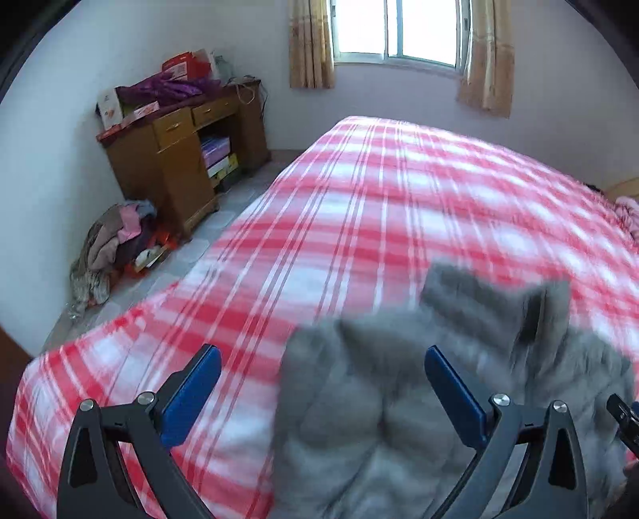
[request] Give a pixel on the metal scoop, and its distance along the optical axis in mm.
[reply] I can't see the metal scoop here.
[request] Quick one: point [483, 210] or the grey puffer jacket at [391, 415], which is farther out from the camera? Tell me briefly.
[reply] It's point [483, 210].
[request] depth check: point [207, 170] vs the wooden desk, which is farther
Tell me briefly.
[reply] Probably point [207, 170].
